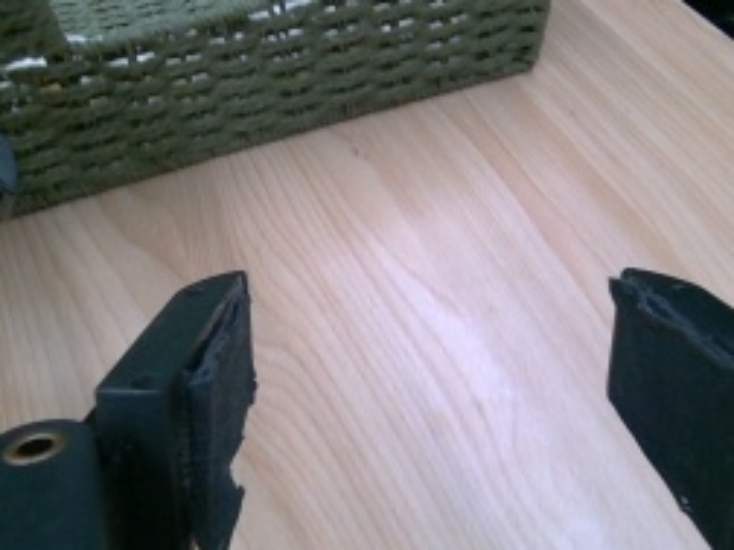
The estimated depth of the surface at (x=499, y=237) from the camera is 28.4 cm.
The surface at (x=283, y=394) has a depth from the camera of 24.0 cm.
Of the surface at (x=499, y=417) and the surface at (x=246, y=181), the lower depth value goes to the surface at (x=499, y=417).
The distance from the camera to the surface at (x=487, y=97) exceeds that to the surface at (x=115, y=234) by 5.6 cm.
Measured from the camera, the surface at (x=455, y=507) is 21.5 cm away.
